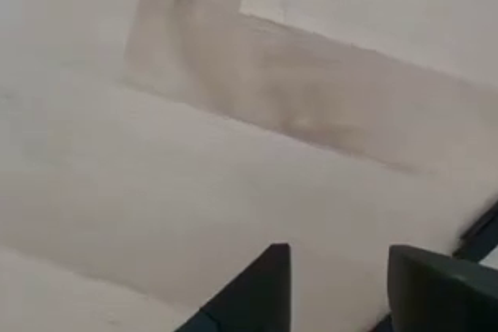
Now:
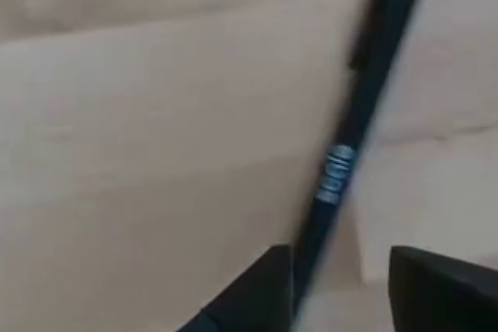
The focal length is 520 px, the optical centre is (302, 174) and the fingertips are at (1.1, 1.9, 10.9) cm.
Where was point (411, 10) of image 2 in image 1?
out of view
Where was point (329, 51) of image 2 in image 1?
[452, 222]
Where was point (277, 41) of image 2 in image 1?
[424, 202]
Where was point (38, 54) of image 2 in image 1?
[289, 145]
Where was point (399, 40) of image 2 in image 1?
out of view
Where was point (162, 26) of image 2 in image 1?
[365, 162]
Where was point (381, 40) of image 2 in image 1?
[489, 232]
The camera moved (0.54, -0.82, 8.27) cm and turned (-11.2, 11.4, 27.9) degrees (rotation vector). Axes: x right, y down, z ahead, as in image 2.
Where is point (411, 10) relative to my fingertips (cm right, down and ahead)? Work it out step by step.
Match in image 1: out of view, so can't triangulate
Depth ≈ 14.9 cm
Right of the camera = (x - centre x) · depth / focal length = (411 - 302) · 14.9 / 520 = 3.1 cm
Down from the camera = (y - centre y) · depth / focal length = (10 - 174) · 14.9 / 520 = -4.7 cm
Offset = (right, down, depth) - fingertips = (3.1, -4.7, 14.9) - (1.1, 1.9, 10.9) = (2.0, -6.6, 4.0) cm
Is that point where the fingertips would close? no
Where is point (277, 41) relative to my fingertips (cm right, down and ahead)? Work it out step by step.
Match in image 1: (424, 202)
Lens distortion: small
Without the rotation = (424, 202) rotated by (11.2, -11.4, -27.9) degrees = (298, 69)
Parallax in y = 69 - 41 = 28 px
Pixels from centre = 69 - 174 = -105 px
Depth = (focal length · move down - pixels from centre · move ahead) / parallax = (520 · (-0.82) - (-105) · 8.27) / 28 = (-426.4 - (-868.35)) / 28 = 441.95 / 28 = 15.8 cm
Right of the camera = (x - centre x) · depth / focal length = (277 - 302) · 15.8 / 520 = -0.8 cm
Down from the camera = (y - centre y) · depth / focal length = (41 - 174) · 15.8 / 520 = -4.0 cm
Offset = (right, down, depth) - fingertips = (-0.8, -4.0, 15.8) - (1.1, 1.9, 10.9) = (-1.9, -5.9, 4.9) cm
Is that point where the fingertips would close? no
